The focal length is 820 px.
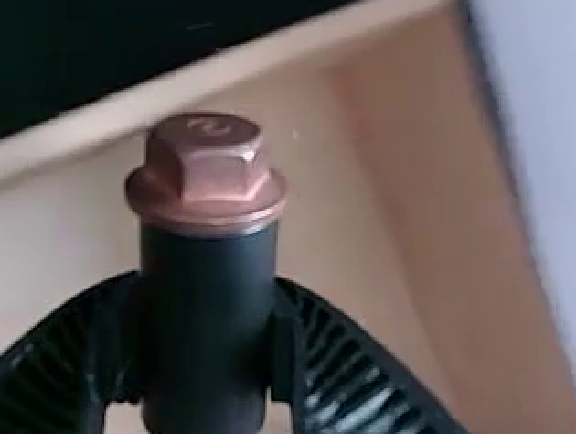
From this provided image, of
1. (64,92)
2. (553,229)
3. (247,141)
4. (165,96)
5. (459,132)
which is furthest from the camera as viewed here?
(553,229)

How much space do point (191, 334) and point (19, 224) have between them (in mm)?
57

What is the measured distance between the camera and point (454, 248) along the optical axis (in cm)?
23.2

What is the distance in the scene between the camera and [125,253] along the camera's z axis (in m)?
0.175

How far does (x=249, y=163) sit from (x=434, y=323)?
14.7 centimetres

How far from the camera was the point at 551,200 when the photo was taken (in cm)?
29.6

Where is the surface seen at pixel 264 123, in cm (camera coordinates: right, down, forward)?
(-0.6, -2.4, 20.8)

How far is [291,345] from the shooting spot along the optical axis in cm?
11.8

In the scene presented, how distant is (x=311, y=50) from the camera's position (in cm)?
16.8

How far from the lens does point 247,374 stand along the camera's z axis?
0.410 feet

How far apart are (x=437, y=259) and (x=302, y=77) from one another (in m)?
0.065

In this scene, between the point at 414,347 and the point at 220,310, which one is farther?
the point at 414,347

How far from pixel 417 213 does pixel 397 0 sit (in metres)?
0.066

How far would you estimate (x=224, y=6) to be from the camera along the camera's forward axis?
207 mm

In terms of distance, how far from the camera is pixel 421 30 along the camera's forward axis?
210mm

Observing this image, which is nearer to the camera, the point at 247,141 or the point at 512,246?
the point at 247,141

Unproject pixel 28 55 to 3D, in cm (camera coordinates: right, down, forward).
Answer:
(-5.3, -3.3, 16.6)

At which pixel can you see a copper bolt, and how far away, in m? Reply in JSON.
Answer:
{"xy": [209, 171], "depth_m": 0.110}
